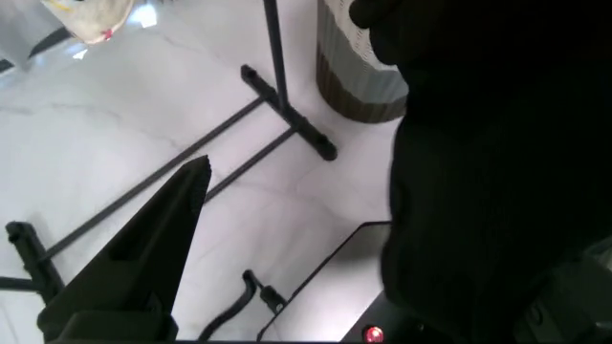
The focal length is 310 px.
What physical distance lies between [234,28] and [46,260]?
2.826ft

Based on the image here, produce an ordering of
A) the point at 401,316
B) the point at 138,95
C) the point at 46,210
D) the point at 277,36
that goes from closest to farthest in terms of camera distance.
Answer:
the point at 401,316 < the point at 277,36 < the point at 46,210 < the point at 138,95

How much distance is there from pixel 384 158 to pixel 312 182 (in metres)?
0.209

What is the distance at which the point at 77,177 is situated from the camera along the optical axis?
830 mm

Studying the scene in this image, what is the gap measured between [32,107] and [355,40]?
0.985 metres

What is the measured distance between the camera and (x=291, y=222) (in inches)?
30.24

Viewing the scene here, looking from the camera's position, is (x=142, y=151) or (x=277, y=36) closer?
(x=277, y=36)

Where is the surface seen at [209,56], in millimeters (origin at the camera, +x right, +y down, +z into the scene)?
(-303, -379, 1006)

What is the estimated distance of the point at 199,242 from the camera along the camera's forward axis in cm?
74.5

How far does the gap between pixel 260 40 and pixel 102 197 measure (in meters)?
0.670

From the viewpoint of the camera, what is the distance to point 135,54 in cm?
101.4

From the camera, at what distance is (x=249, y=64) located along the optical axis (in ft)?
3.242

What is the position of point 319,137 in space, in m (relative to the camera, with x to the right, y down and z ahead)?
(0.044, -0.097, 0.831)

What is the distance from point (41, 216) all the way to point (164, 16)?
750mm

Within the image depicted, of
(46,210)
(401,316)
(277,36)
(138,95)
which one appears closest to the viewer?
(401,316)

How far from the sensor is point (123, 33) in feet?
3.416

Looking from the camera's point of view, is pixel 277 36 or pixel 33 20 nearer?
pixel 277 36

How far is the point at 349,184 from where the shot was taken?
0.809 m

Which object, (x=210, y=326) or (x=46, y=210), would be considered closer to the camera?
(x=210, y=326)

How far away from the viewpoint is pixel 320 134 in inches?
32.89

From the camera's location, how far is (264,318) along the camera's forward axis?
67.3 centimetres

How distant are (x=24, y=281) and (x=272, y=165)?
1.905 ft

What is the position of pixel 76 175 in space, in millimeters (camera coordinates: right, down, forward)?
(-614, 5, 833)
